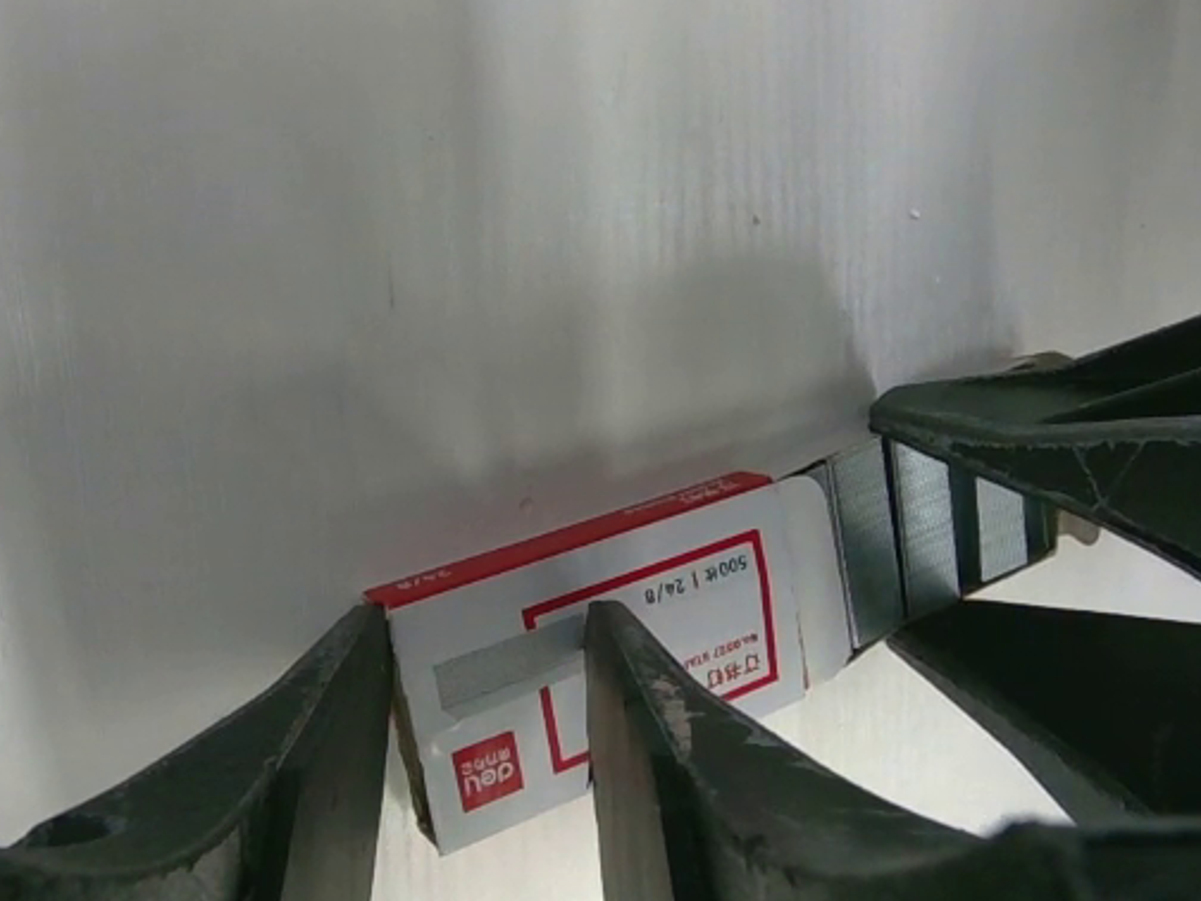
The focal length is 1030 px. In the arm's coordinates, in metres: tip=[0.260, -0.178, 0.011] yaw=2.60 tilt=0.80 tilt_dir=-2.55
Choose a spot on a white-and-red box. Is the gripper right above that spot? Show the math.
White-and-red box: at (687, 556)
Going straight down, the gripper lands at: (483, 623)
Gap right in the picture ≈ 0.033 m
Gap up in the picture ≈ 0.008 m
Picture right, in the arm's axes = (cos(yaw), sin(yaw)) = (cos(2.60), sin(2.60)) = (-0.857, 0.516)
Picture up, in the arm's axes = (-sin(yaw), cos(yaw)) = (-0.516, -0.857)
Move = gap right × picture right + gap up × picture up = 0.033 × (-0.857, 0.516) + 0.008 × (-0.516, -0.857) = (-0.032, 0.010) m
New position = tip + move = (0.260, -0.178) + (-0.032, 0.010) = (0.228, -0.168) m
Distance to move = √((-0.032)² + 0.010²) = 0.034 m
Lined up (within 0.02 m)? 0.034 ≥ 0.02, so no
